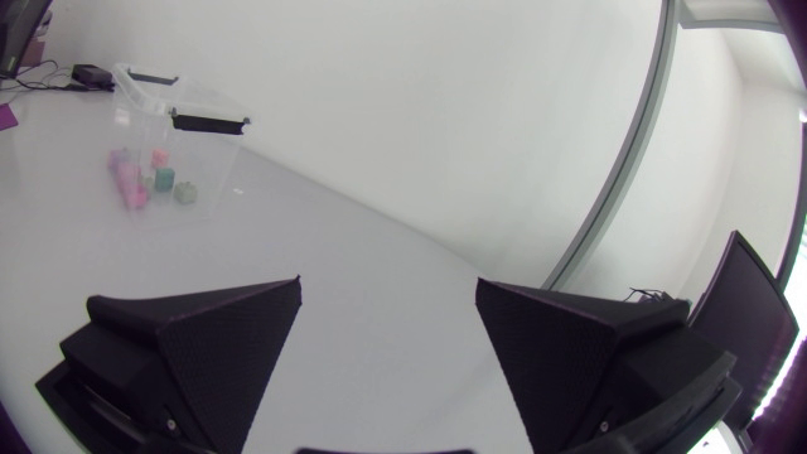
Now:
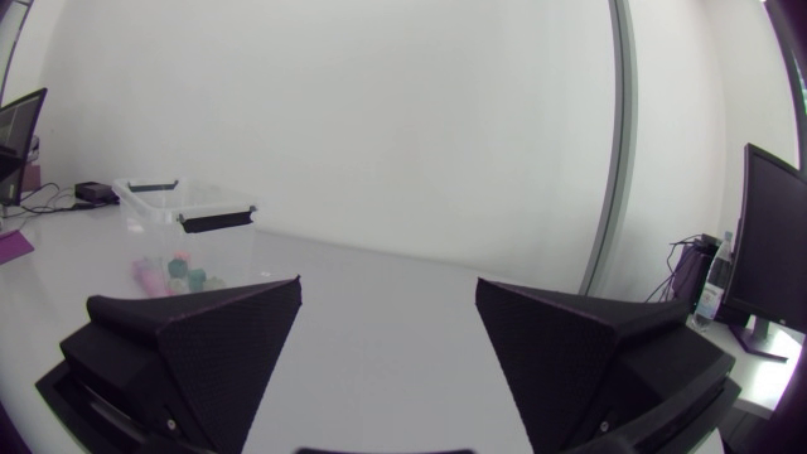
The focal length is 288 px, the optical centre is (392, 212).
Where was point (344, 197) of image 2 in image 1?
[336, 135]
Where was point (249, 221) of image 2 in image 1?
[239, 132]
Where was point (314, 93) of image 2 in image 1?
[338, 27]
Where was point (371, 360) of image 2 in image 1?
[322, 302]
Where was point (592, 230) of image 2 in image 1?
[563, 243]
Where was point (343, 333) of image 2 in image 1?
[301, 268]
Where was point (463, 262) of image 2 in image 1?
[431, 234]
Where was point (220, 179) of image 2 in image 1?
[218, 86]
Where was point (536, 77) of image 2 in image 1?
[559, 83]
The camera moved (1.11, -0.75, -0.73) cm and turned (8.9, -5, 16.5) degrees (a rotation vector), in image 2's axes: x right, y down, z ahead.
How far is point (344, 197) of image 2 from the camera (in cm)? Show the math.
Same point in image 1: (336, 135)
Lens distortion: small
Without the rotation = (336, 135) rotated by (-8.9, 5, -16.5) degrees = (350, 196)
Shift in x = 350 − 344 = 6 px, too small to triangulate
Depth ≈ 79.2 cm
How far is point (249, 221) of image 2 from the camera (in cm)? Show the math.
Same point in image 1: (239, 132)
Lens distortion: too large to triangulate
Depth ≈ 34.5 cm
